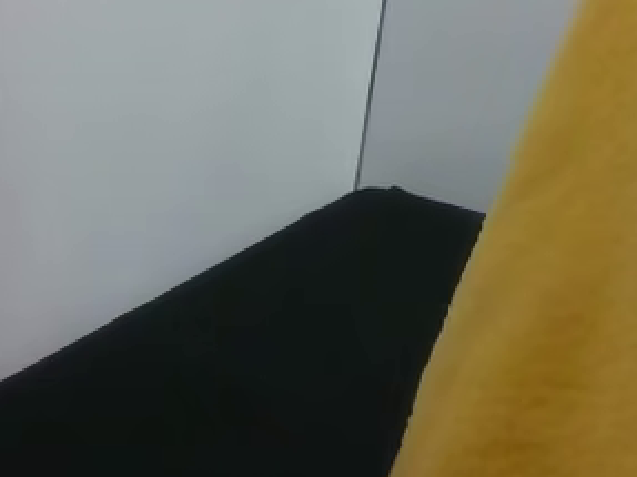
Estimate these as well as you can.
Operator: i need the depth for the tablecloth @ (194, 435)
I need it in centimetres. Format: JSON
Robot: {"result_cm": 59}
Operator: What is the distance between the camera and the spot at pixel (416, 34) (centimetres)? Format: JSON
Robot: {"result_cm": 90}
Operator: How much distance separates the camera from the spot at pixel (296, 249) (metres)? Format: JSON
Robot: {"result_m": 0.80}
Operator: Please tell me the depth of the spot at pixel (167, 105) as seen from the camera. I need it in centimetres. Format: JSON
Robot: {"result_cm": 70}
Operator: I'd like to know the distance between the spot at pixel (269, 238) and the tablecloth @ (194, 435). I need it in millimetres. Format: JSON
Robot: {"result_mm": 243}
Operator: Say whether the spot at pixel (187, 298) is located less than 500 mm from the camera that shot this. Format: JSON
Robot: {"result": false}
